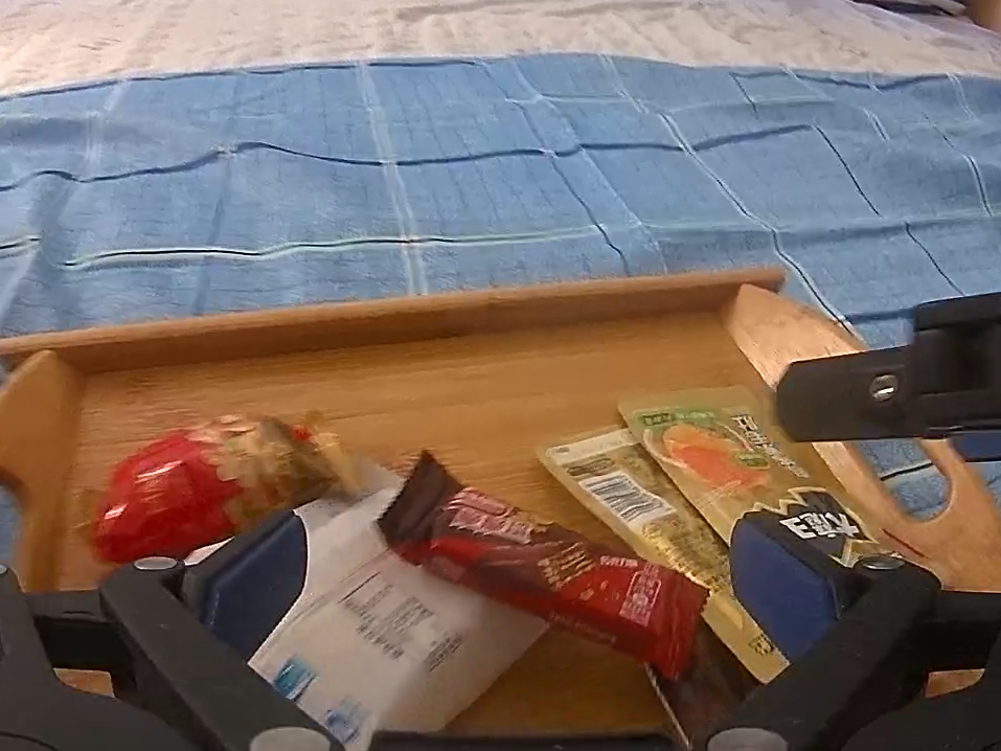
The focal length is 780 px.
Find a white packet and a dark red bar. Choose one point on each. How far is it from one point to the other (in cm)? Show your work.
White packet: pixel (383, 641), depth ≈ 18.6 cm
Dark red bar: pixel (552, 581), depth ≈ 20.3 cm
Difference across the image ≈ 4.5 cm
Depth difference = 20.3 - 18.6 = 1.7 cm
Straight-line distance = √(difference across the image² + depth difference²) = √(4.5² + 1.7²) = 4.8 cm
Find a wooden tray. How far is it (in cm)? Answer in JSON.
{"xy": [425, 327], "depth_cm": 34.0}
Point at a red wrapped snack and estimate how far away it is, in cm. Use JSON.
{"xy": [184, 505], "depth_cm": 21.3}
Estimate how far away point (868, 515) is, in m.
0.280
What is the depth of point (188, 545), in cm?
20.9
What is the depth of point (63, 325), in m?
0.333
